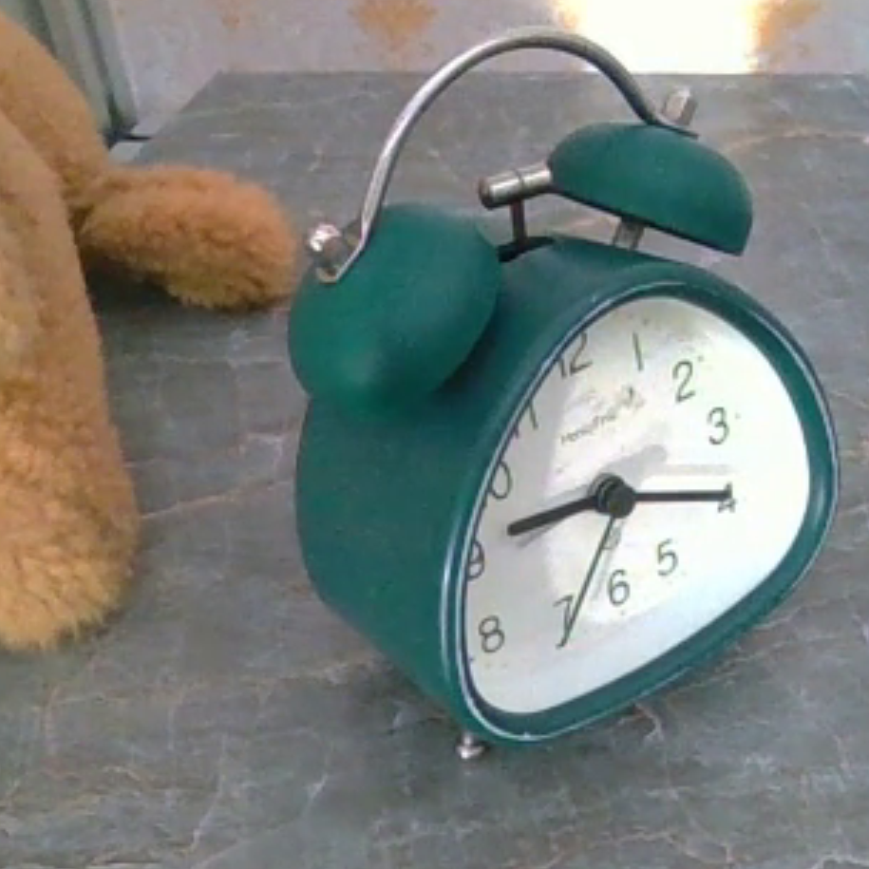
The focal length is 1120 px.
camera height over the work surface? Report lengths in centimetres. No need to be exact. 17
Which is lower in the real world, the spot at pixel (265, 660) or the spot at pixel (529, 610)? spot at pixel (265, 660)
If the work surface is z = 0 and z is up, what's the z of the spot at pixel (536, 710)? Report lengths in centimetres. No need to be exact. 2
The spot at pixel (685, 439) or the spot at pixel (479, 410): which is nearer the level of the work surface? spot at pixel (685, 439)
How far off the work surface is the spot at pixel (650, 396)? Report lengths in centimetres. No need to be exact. 6
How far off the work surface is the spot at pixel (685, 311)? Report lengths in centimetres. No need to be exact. 7
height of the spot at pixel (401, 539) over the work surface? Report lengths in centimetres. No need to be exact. 6
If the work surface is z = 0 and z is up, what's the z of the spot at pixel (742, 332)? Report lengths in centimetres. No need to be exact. 7
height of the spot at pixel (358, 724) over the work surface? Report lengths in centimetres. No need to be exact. 0
